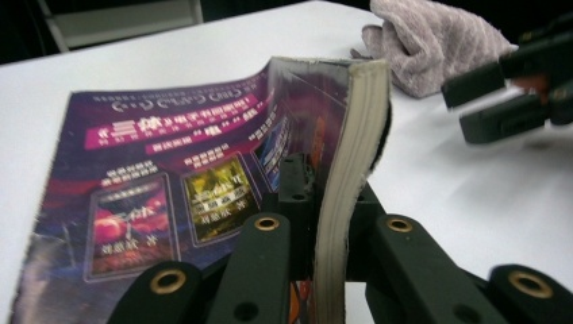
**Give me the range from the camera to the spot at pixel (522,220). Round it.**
The camera is 0.17 meters from the spot at pixel (522,220).

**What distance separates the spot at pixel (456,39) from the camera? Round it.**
Its depth is about 0.28 meters.

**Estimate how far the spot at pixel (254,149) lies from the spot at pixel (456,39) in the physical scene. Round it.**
About 0.23 meters apart.

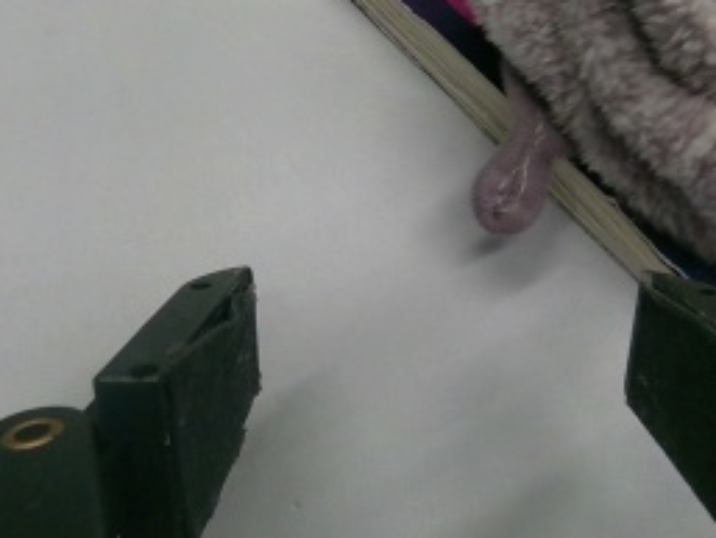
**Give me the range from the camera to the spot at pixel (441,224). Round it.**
The camera is 0.14 meters from the spot at pixel (441,224).

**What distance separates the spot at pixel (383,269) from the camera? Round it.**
Its depth is about 0.13 meters.

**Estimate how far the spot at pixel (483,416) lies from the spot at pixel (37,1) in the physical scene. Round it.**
About 0.17 meters apart.

